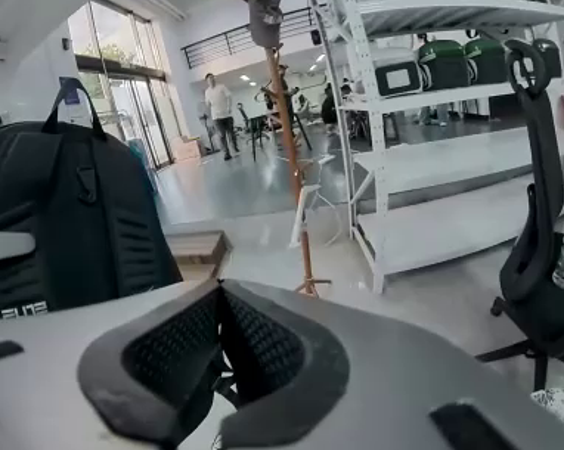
Which sits further from the lens, the backpack at 61,211 or the wooden coat rack at 288,137? Tell me briefly.
=> The wooden coat rack is farther.
Point 269,260 further away than point 157,135?
=> Nope.
I'd like the distance from the camera to point 415,151. No need to be exact. Tell me briefly.
=> About 134 centimetres from the camera.
